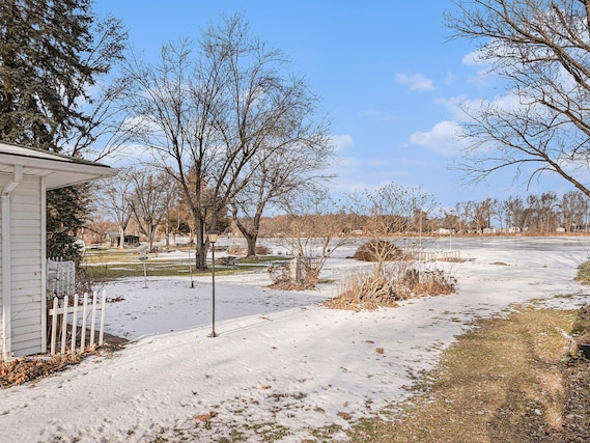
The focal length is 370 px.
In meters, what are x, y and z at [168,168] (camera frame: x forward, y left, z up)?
(19.62, 6.72, 2.81)

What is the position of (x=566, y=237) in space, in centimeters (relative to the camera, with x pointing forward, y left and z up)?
(5135, -3617, -206)

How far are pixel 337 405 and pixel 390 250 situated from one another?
22.9ft

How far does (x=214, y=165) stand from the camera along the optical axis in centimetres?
1917

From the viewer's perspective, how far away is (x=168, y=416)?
3.48 m

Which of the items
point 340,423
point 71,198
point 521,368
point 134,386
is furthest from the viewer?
point 71,198

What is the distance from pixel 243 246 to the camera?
37.7 meters

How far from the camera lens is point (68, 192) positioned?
13122mm

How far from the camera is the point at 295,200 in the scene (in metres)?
17.4

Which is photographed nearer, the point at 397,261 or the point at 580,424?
the point at 580,424

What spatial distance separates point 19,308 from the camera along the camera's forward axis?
4.73 m

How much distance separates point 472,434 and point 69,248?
13.6 m

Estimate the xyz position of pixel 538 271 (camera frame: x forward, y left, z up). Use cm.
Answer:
(1665, -1055, -215)

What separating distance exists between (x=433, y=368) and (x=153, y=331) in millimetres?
4624

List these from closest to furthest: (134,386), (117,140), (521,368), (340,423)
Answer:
(340,423), (134,386), (521,368), (117,140)

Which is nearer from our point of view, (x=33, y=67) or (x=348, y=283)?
(x=348, y=283)

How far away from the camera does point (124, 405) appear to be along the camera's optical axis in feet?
12.0

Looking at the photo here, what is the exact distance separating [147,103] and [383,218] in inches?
516

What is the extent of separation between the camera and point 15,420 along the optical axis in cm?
325

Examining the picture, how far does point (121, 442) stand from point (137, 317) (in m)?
5.01

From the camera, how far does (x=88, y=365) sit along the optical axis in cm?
478

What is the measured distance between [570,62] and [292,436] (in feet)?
32.8

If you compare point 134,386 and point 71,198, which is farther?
point 71,198
